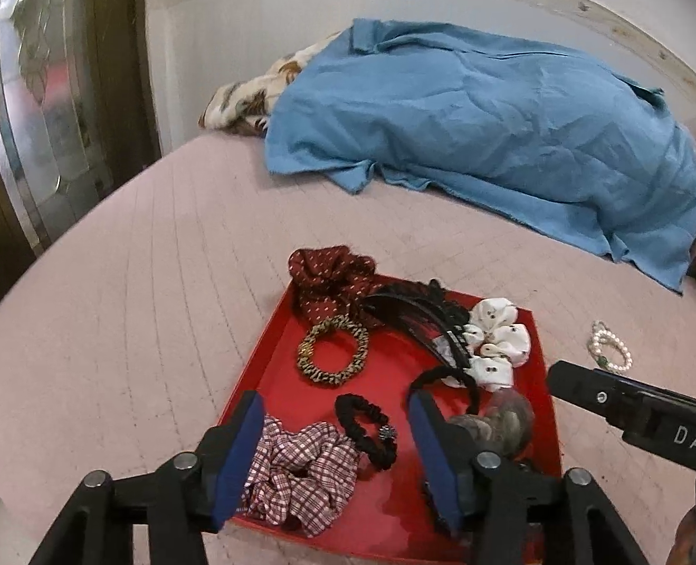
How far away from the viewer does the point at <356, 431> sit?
177 mm.

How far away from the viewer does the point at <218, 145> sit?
642 mm.

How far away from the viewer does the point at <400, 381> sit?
250 mm.

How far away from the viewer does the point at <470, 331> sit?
267 mm.

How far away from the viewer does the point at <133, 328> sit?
268 mm.

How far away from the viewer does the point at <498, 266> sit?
397 mm.

